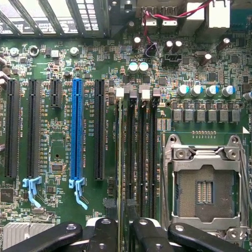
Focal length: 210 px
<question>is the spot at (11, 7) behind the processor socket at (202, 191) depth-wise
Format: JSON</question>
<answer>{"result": false}</answer>
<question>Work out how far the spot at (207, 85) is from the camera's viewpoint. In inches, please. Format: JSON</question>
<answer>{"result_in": 7.9}</answer>
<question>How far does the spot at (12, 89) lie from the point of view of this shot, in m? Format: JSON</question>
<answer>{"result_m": 0.184}</answer>
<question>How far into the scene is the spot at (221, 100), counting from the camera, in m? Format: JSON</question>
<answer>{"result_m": 0.201}</answer>
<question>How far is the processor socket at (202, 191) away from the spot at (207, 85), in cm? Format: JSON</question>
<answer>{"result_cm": 9.9}</answer>
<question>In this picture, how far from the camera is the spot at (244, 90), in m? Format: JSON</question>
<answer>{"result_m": 0.201}</answer>
